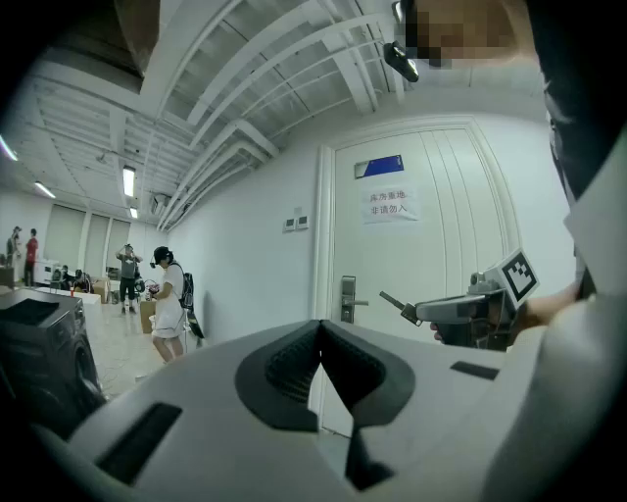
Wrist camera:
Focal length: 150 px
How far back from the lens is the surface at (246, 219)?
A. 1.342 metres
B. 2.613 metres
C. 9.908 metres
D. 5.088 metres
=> A.
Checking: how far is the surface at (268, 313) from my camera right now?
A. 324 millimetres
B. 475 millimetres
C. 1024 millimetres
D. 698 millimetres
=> C.
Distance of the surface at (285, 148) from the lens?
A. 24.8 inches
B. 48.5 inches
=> B.
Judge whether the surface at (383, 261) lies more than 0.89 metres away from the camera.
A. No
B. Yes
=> A.
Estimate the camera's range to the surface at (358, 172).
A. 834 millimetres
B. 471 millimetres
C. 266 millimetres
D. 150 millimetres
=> A.
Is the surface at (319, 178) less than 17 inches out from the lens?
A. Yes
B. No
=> B.
